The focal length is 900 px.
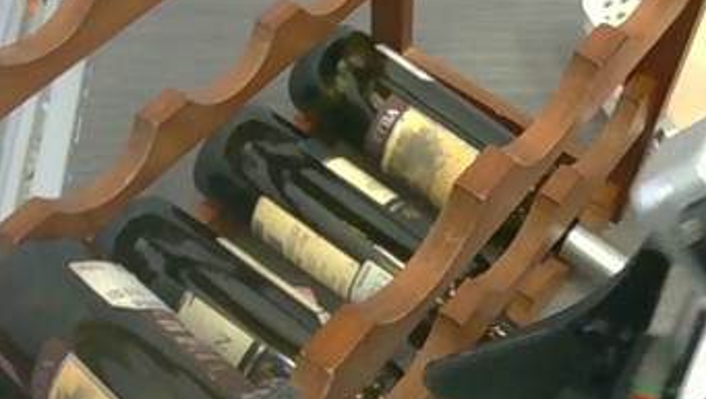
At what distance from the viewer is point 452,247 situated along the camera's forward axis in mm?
364

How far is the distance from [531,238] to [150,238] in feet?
0.747

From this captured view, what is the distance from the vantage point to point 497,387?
337 millimetres

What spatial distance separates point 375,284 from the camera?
55.8 centimetres

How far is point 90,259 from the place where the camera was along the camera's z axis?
0.469 meters

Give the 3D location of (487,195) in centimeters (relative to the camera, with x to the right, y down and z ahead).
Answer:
(5.4, -0.2, 35.9)

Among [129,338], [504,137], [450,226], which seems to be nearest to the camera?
[450,226]

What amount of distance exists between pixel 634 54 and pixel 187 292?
283 millimetres

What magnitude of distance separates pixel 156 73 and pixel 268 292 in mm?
283

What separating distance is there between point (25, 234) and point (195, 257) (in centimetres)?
9.7

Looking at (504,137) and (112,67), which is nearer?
(504,137)

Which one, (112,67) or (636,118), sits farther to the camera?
(112,67)

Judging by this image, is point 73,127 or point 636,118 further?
point 73,127

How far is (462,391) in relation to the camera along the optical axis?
34.8 cm

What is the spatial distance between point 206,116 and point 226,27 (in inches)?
10.00

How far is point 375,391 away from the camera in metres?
0.493

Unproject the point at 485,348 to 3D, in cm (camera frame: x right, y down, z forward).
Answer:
(5.0, 5.6, 33.4)

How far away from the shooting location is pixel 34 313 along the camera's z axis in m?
0.444

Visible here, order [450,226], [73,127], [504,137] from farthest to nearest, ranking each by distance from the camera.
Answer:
1. [73,127]
2. [504,137]
3. [450,226]

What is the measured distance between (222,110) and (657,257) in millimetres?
344

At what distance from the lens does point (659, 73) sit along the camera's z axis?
53.4 cm

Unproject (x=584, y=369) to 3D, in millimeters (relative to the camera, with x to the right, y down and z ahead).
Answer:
(83, 61, 310)

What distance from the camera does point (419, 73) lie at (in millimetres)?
639
